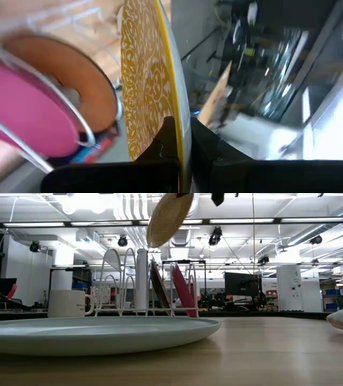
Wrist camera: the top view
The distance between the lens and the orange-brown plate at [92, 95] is 0.3 metres.
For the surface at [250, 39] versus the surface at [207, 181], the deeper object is the surface at [250, 39].
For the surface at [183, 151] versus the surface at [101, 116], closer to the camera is the surface at [183, 151].
